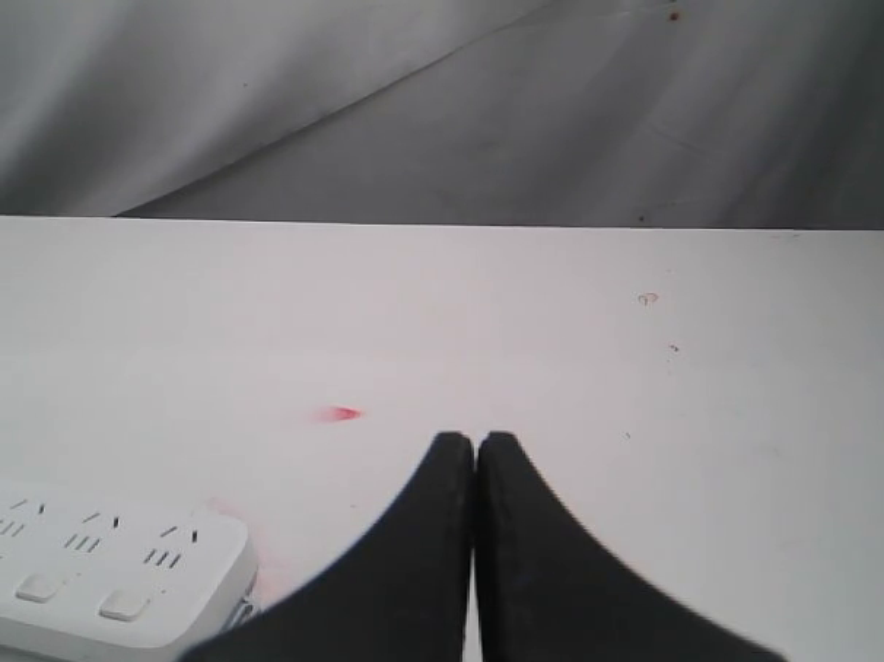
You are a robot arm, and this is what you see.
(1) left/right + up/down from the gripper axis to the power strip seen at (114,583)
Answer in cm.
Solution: left: 14.5 cm; down: 13.3 cm
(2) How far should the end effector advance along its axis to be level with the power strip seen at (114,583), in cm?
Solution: 14.4 cm
